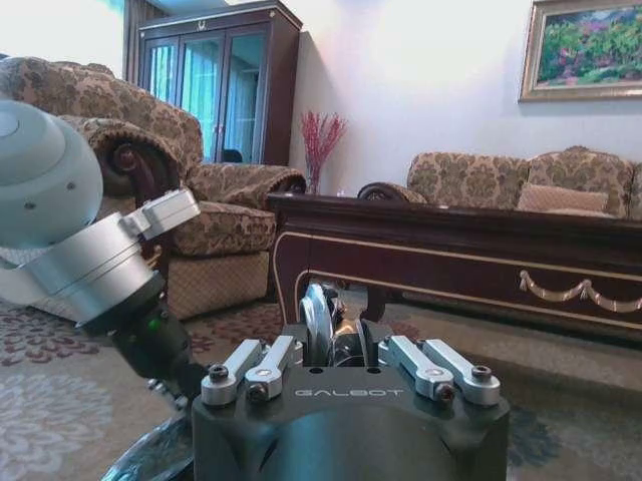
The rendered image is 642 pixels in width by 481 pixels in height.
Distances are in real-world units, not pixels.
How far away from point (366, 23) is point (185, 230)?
2.705 meters

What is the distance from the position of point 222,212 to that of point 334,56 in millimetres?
2443

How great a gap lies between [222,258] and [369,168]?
193.9 centimetres

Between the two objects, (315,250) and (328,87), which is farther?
(328,87)

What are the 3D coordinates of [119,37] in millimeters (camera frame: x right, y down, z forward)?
(-1864, -1957, 3704)

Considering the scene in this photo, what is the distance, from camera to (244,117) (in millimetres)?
3320

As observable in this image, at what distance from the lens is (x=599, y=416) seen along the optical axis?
103.9 cm

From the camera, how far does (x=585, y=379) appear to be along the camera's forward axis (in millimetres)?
1300

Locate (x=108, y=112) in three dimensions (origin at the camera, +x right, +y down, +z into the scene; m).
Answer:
(-0.883, -0.556, 1.665)

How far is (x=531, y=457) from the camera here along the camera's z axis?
81.9 centimetres

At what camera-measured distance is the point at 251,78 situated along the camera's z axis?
3.263 meters

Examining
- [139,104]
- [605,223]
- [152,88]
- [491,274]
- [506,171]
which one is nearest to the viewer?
[605,223]

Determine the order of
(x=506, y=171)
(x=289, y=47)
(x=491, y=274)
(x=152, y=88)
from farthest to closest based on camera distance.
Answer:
(x=152, y=88) > (x=289, y=47) > (x=506, y=171) > (x=491, y=274)

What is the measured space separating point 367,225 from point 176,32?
3.479 meters

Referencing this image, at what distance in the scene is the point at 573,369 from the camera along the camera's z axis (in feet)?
4.523

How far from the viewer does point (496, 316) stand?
1.935 metres

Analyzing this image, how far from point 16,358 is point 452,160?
2502 mm

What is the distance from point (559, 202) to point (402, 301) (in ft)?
3.582

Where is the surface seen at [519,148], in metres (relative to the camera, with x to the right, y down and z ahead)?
(1.409, -0.653, 2.704)

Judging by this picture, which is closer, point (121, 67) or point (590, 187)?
point (590, 187)

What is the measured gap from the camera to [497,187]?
2.490 metres

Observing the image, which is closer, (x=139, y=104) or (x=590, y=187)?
(x=139, y=104)

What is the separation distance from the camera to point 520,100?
2695 mm
